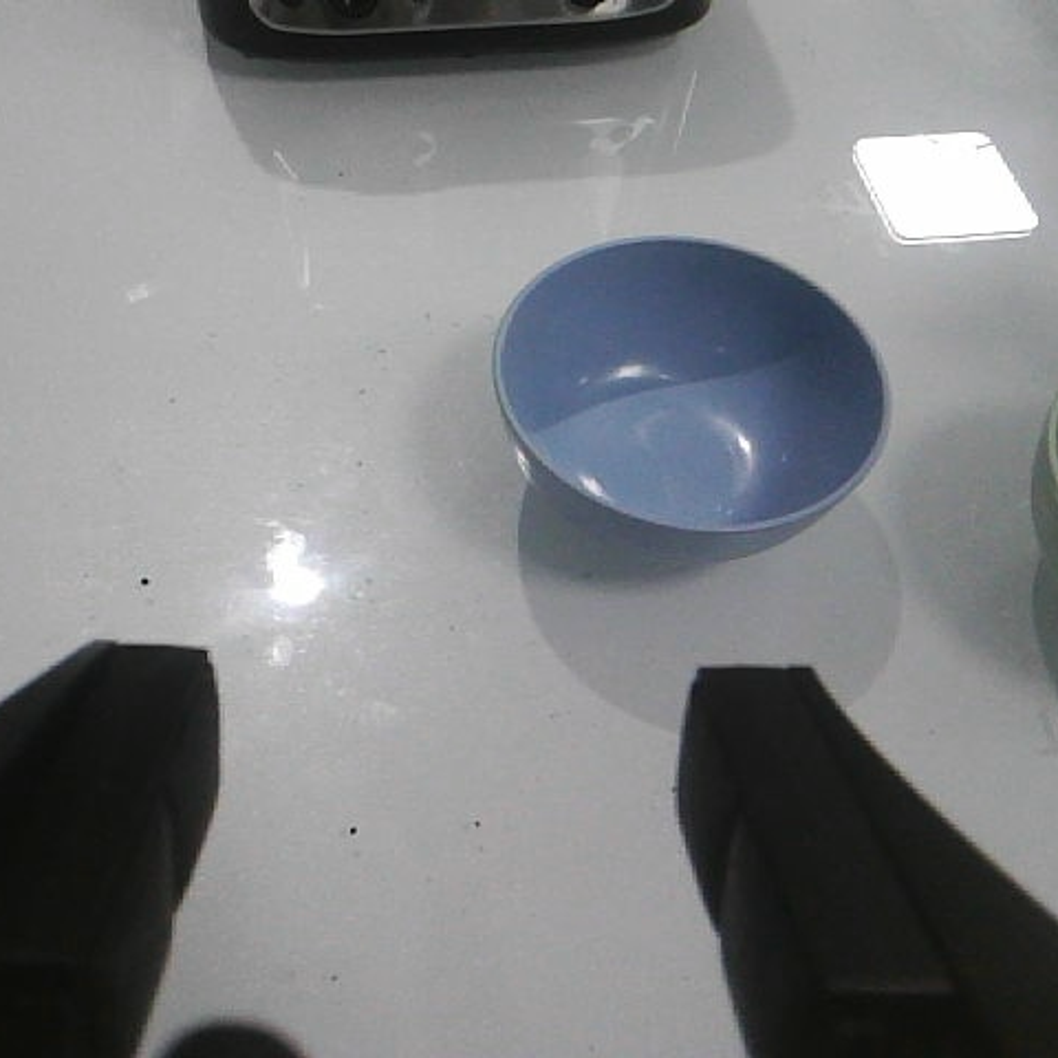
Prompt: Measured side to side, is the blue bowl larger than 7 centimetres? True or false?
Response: True

